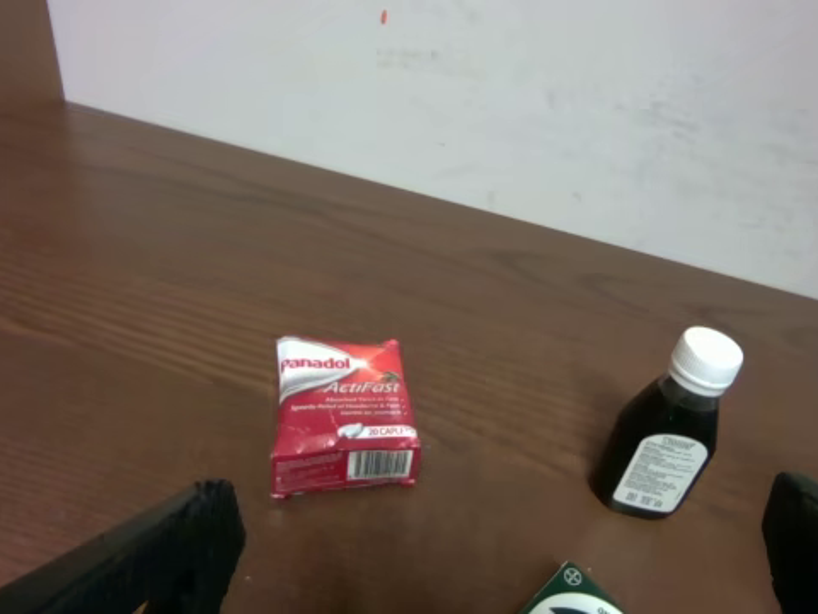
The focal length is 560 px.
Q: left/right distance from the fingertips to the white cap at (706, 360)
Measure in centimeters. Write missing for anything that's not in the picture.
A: 10.0 centimetres to the right.
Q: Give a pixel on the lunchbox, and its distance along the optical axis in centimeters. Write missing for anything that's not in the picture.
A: missing
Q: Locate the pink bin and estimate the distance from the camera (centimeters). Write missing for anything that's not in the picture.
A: missing
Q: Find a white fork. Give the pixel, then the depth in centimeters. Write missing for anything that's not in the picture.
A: missing
